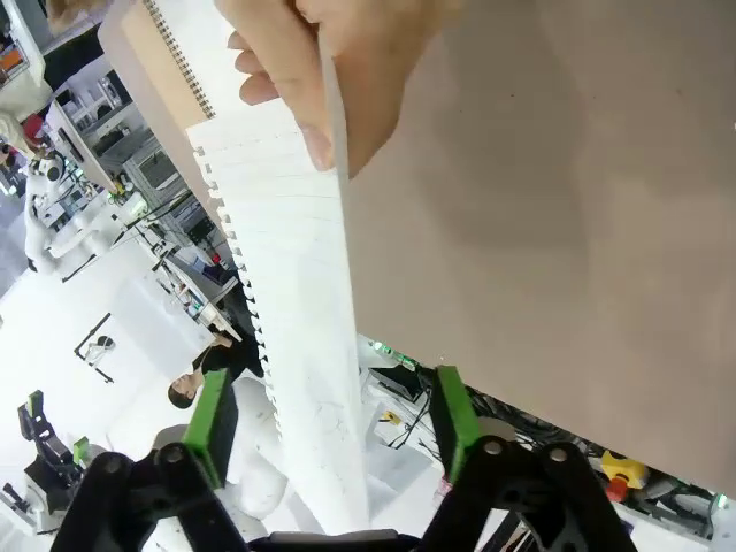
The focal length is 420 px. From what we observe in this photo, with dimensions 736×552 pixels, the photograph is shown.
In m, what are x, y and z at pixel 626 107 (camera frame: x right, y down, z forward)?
(0.118, -0.082, 0.154)

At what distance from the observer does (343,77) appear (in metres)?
0.104

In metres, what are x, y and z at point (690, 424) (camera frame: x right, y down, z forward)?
(0.270, 0.116, 0.262)

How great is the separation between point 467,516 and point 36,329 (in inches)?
128.06

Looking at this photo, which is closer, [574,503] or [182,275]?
[574,503]

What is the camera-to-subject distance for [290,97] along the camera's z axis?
4.36 inches

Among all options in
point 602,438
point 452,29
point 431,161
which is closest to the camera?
point 452,29

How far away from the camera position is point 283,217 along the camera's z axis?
161 mm

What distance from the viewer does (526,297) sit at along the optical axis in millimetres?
310

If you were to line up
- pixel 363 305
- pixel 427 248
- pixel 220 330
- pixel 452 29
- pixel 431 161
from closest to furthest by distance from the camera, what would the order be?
pixel 452 29
pixel 431 161
pixel 427 248
pixel 363 305
pixel 220 330

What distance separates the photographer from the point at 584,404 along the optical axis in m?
0.358

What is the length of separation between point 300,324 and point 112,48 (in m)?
0.610

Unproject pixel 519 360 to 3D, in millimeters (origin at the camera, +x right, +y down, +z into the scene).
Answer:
(146, 73, 385)

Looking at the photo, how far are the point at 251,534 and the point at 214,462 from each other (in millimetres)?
899

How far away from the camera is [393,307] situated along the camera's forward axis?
1.615 ft

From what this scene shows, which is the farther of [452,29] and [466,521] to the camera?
[452,29]

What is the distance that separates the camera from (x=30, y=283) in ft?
7.657

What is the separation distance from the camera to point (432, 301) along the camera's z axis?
41.9cm

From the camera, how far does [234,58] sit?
0.318 meters

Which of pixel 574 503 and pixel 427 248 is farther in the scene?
pixel 427 248

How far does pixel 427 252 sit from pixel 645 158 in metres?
0.215

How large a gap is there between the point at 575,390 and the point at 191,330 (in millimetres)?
2631

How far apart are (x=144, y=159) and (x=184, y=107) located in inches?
72.62
